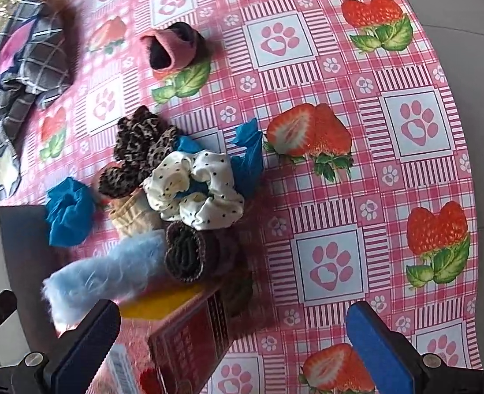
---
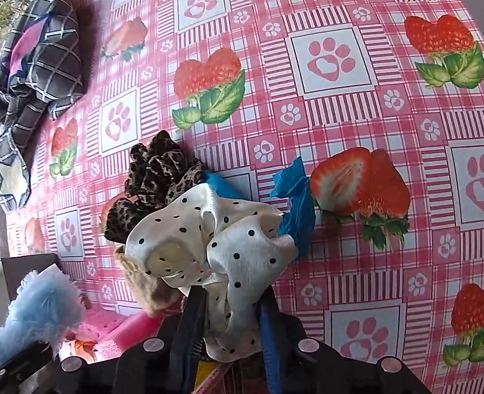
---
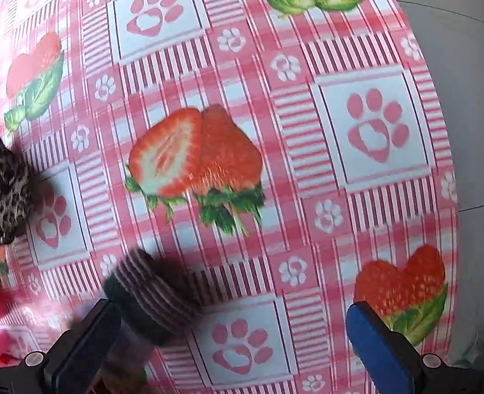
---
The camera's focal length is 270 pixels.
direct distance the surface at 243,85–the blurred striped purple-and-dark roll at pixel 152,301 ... 14.3 cm.
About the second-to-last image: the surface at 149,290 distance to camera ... 23.9 cm.
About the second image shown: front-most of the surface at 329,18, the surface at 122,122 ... The surface at 329,18.
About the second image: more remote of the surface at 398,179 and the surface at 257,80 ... The surface at 257,80.
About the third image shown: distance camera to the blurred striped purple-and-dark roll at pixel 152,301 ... 15.1 cm.
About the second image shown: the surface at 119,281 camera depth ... 30.0 cm.
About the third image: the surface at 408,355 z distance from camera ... 6.2 cm.
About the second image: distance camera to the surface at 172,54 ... 28.4 cm.
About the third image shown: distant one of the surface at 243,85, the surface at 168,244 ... The surface at 168,244.
